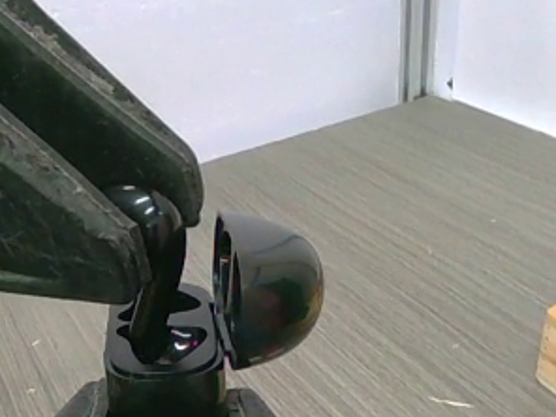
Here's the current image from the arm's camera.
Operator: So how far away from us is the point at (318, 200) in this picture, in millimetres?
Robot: Approx. 692 millimetres.
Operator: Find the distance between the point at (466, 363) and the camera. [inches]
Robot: Approx. 18.5 inches.
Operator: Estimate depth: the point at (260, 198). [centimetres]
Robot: Approx. 70.2 centimetres.
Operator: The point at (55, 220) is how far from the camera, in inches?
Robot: Approx. 4.3 inches.
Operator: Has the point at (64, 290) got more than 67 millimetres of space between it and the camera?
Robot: Yes.
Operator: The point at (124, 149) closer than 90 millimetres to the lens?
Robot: No.
